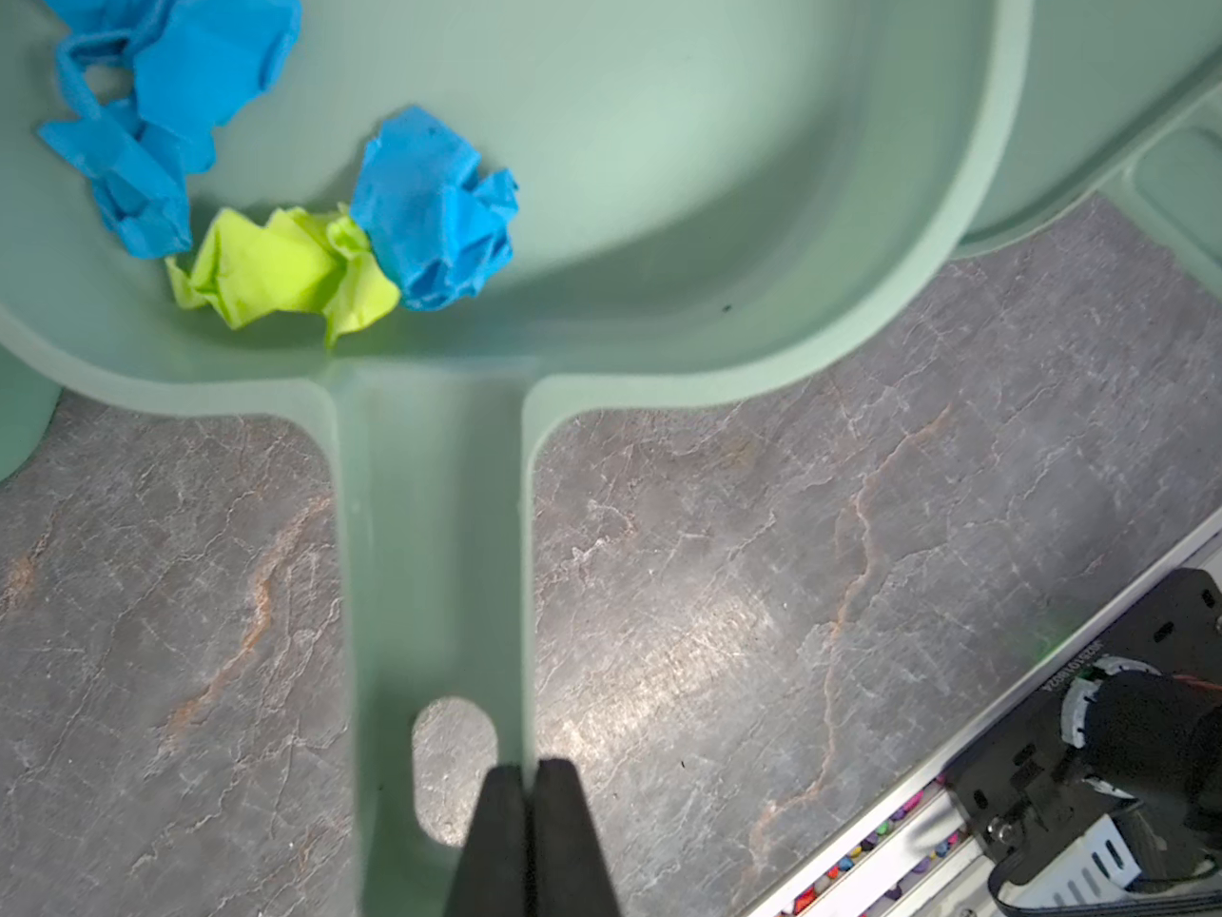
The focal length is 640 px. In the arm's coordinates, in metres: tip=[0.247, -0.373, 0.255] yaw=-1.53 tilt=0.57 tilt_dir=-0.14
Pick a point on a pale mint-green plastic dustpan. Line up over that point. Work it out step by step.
Pale mint-green plastic dustpan: pixel (679, 75)
Going straight down, the gripper lands at: (455, 590)
Gap right in the picture ≈ 0.027 m
Gap up in the picture ≈ 0.105 m
Picture right, in the arm's axes = (cos(yaw), sin(yaw)) = (cos(-1.53), sin(-1.53)) = (0.041, -0.999)
Picture up, in the arm's axes = (-sin(yaw), cos(yaw)) = (0.999, 0.041)
Move = gap right × picture right + gap up × picture up = 0.027 × (0.041, -0.999) + 0.105 × (0.999, 0.041) = (0.106, -0.023) m
New position = tip + move = (0.247, -0.373) + (0.106, -0.023) = (0.353, -0.396) m
Length of the move = √(0.106² + (-0.023)²) = 0.108 m
Lined up already (within 0.02 m)? 0.108 ≥ 0.02, so no
